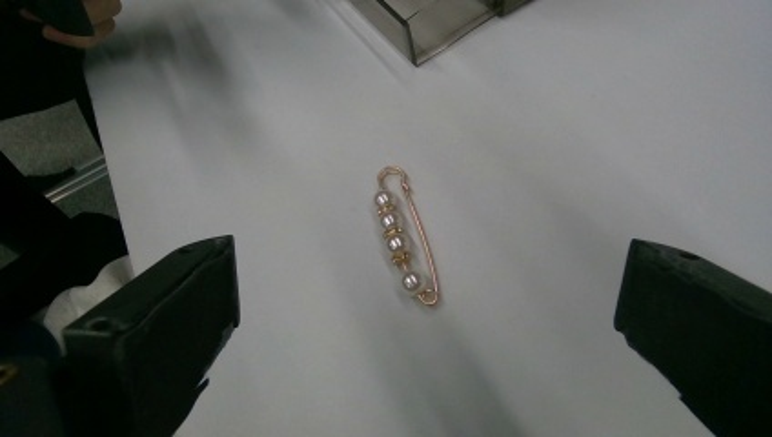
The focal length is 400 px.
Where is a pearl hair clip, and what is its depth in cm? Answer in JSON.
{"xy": [425, 294], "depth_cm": 17.7}
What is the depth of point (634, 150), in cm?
18.9
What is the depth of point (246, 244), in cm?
20.6
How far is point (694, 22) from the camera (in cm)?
21.6
